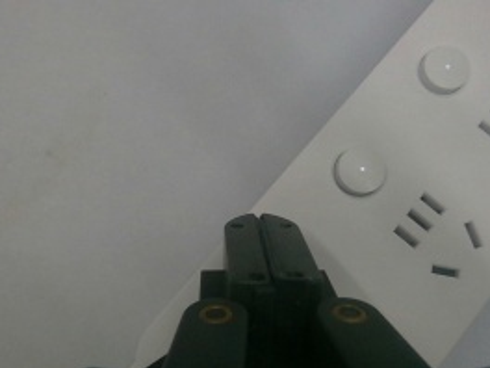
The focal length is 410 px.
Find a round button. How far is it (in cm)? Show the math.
Position in the image: (442, 69)
Edge pixels: (420, 70), (468, 70)
Apparent span = 468 − 420 = 48 px
Actual span ≈ 1.4 cm
Distance = focal length × actual span / apparent span = 410 × 1.4 / 48 = 12.0 cm
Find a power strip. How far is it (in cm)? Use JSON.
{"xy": [422, 190], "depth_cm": 11.6}
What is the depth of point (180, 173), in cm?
15.0
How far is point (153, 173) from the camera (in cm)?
14.9
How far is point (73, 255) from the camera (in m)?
0.144
